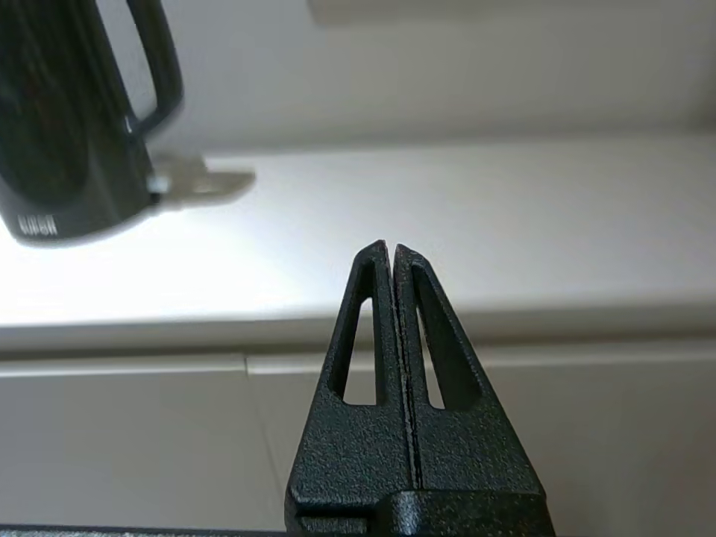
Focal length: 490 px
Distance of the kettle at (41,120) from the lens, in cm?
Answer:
~36.7 cm
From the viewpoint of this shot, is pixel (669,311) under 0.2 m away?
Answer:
No
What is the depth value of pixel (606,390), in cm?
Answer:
~35.3 cm
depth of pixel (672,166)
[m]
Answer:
~0.448 m
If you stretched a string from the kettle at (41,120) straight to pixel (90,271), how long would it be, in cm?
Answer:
~12.3 cm
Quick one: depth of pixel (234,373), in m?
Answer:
~0.339 m
